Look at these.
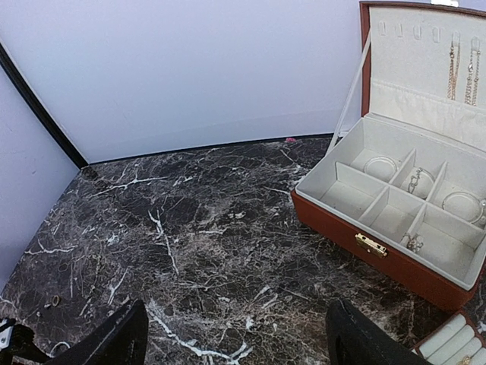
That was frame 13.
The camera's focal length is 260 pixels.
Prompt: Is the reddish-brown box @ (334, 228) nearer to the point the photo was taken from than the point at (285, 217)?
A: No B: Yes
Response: B

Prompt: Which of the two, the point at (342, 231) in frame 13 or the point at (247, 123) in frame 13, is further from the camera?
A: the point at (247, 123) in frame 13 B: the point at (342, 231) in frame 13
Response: A

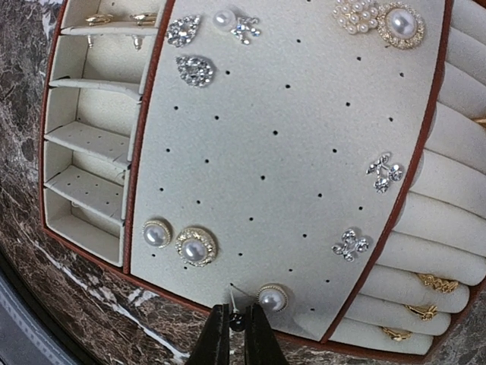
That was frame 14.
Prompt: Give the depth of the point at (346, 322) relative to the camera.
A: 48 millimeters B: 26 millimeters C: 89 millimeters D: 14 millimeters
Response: C

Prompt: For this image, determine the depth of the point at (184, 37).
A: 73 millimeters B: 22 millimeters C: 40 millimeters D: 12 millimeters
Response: A

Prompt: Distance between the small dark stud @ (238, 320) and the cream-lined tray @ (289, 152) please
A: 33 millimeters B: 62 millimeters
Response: B

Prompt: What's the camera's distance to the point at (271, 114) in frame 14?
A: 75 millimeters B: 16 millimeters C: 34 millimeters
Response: A

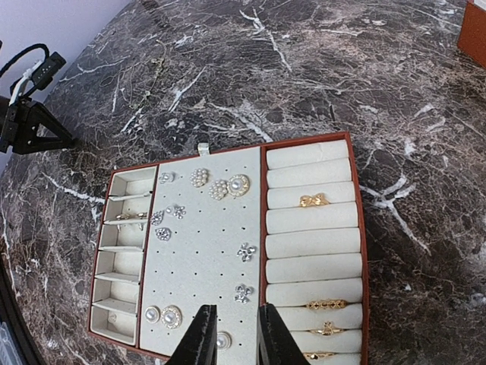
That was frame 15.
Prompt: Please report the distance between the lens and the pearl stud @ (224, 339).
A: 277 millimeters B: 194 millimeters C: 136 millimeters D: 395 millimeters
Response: C

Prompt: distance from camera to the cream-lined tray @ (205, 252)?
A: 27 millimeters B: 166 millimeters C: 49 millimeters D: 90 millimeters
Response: B

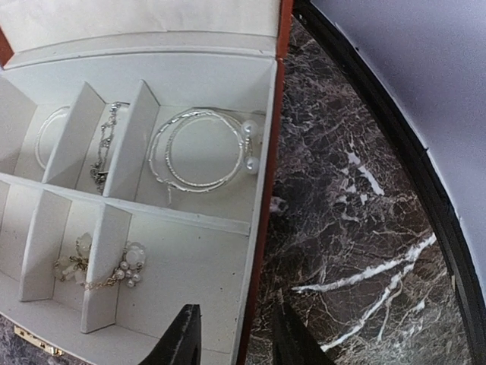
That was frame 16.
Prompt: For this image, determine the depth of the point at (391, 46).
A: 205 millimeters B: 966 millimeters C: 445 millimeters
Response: A

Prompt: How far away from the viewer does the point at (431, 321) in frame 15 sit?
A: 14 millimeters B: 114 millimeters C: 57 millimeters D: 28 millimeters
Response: B

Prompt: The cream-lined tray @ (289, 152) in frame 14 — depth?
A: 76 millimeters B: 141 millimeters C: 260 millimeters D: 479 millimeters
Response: A

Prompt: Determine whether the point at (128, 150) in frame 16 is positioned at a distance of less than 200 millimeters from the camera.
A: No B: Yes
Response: B

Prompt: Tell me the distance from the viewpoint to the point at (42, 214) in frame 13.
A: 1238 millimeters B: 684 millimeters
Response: B

